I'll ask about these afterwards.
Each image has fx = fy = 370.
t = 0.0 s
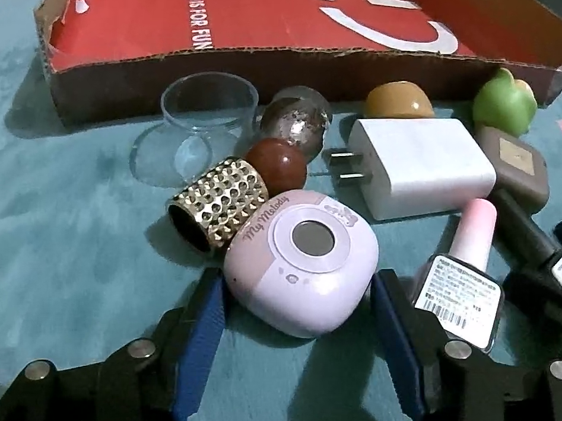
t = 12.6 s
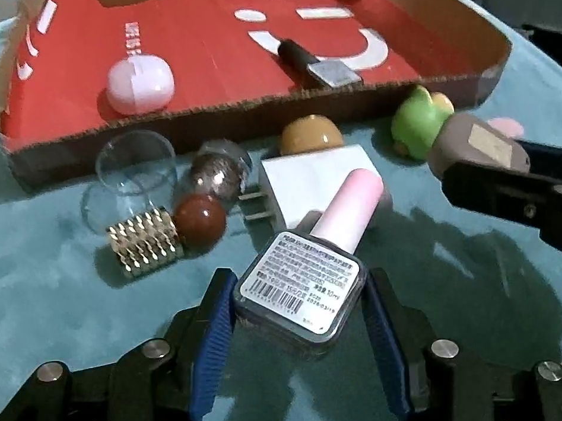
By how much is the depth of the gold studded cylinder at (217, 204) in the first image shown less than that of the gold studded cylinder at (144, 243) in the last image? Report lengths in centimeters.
2.5
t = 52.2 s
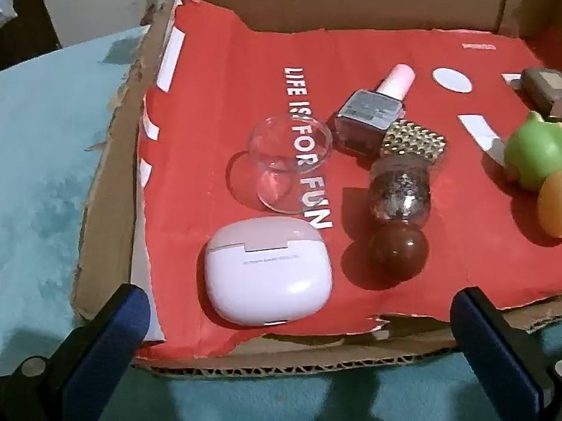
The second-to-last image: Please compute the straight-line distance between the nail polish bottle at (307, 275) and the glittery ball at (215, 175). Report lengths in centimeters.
8.6
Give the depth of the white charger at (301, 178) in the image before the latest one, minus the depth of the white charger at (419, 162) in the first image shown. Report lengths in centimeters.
3.3
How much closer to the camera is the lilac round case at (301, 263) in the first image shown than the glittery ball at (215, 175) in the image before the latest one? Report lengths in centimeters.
6.9
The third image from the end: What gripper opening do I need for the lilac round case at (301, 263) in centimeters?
4.4
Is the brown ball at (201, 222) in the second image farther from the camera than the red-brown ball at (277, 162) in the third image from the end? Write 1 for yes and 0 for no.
1
